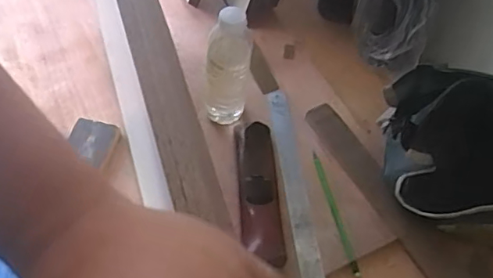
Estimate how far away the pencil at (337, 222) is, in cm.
67.4
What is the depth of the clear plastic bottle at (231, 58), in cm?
69.3
